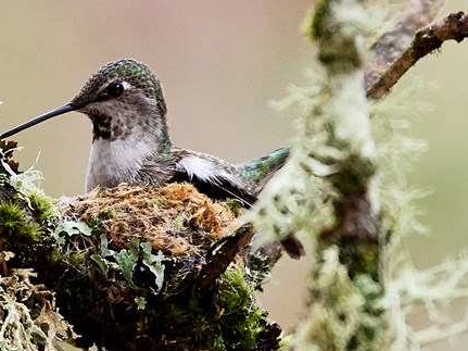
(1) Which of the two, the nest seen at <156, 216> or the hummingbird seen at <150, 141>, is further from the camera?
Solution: the hummingbird
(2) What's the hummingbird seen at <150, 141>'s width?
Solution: approx. 2.6 cm
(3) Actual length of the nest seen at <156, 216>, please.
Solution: approx. 3.5 cm
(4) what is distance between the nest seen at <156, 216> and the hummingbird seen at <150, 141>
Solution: approx. 6.9 cm
